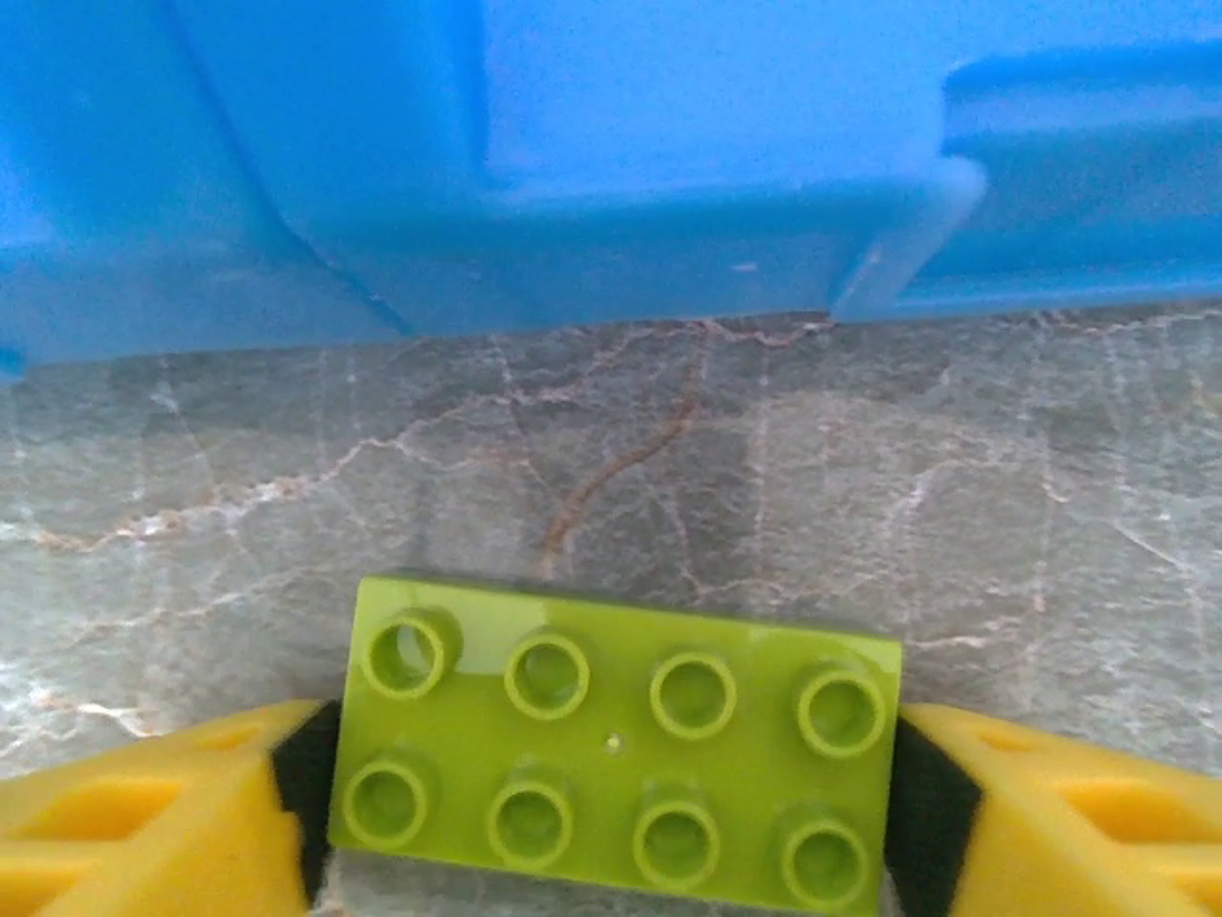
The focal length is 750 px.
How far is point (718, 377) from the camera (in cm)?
9.7
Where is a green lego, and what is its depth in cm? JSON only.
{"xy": [537, 734], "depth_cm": 8.6}
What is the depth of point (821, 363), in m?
0.097
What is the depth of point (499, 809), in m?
0.082
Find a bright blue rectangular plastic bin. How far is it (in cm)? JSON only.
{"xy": [252, 172], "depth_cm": 4.2}
